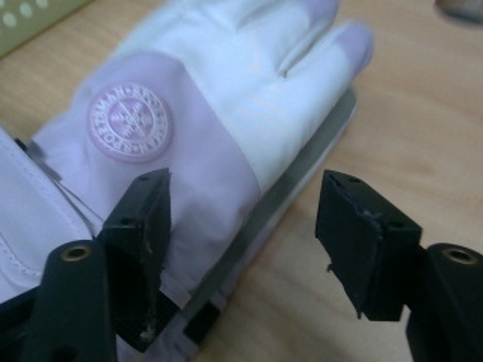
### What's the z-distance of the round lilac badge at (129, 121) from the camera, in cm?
I'd say 11.5 cm.

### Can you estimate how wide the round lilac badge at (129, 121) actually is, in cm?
About 2.8 cm.

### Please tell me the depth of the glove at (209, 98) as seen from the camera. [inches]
Estimated at 5.0 in.

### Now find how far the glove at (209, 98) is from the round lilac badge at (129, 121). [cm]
Just about 3.3 cm.

